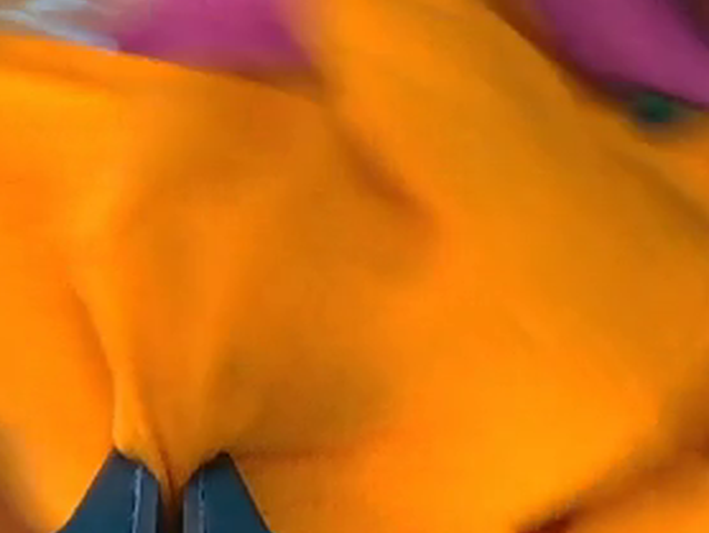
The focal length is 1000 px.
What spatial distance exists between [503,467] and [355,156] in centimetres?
7.6

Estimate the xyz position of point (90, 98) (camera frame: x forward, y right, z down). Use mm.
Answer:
(276, -74, -47)

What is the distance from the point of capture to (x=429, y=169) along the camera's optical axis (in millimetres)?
231

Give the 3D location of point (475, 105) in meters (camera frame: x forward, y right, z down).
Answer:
(0.242, 0.027, -0.037)

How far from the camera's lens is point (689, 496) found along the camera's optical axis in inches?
9.43

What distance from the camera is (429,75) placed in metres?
0.24

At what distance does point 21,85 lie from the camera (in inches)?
11.02

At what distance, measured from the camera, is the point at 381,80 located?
239 mm

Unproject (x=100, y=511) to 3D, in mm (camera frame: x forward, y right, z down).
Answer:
(106, -28, 27)

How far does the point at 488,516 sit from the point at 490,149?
8.3 cm

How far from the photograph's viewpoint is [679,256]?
248 millimetres

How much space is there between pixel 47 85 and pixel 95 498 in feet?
0.64

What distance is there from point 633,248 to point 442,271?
5.0cm

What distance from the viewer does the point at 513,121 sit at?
24.4cm

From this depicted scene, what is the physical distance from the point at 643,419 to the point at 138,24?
0.18 metres

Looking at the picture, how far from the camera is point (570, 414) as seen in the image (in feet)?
0.73

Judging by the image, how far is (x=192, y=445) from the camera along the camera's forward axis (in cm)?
13.1
